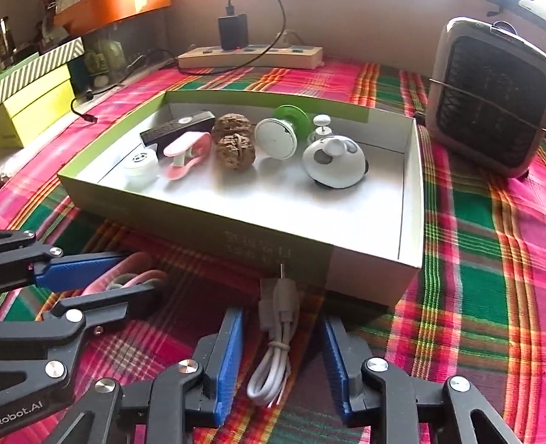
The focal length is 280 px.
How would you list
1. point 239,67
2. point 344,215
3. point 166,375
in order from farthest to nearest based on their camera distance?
point 239,67 → point 344,215 → point 166,375

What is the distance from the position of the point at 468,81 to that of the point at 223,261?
0.234 meters

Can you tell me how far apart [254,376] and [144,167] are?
0.519 ft

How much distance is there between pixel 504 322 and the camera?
109 millimetres

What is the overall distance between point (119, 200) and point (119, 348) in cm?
8.3

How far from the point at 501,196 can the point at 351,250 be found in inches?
6.88

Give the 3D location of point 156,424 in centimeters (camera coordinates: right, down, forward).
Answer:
(-2.9, 4.8, 5.0)

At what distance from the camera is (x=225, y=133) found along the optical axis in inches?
7.91

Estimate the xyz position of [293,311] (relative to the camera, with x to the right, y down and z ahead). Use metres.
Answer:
(0.009, 0.038, 0.114)

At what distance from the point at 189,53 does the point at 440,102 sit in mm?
440

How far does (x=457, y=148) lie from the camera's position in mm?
207

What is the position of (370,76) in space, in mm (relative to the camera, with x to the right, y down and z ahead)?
(148, -226, 370)

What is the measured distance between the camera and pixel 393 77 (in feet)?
1.229

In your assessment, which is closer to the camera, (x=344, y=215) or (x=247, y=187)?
(x=344, y=215)

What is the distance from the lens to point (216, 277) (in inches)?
5.55

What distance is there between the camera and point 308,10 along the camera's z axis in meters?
0.407

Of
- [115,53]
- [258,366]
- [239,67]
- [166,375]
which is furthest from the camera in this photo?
[115,53]

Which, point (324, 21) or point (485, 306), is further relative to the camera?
point (324, 21)

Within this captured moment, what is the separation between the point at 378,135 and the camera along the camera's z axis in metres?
0.208

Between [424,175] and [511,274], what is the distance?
4.03 inches

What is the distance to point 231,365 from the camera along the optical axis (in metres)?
0.082

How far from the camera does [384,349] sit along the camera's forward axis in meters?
0.110

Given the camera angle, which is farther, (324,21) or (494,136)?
(324,21)
